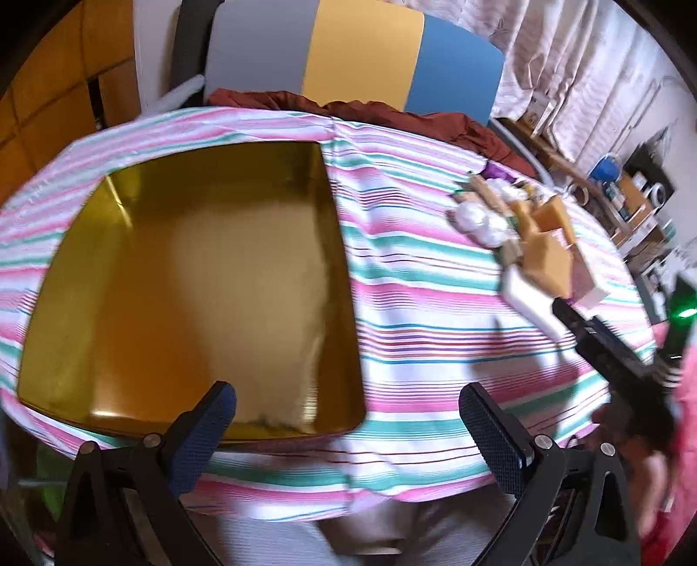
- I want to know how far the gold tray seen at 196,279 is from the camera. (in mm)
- 208 mm
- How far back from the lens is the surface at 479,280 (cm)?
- 26.2 cm
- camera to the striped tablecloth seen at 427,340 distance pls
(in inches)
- 8.3 in
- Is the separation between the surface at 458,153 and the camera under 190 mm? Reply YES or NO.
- NO
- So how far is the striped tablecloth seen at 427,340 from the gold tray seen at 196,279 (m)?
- 0.204 m
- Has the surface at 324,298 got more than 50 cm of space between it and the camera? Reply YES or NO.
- NO
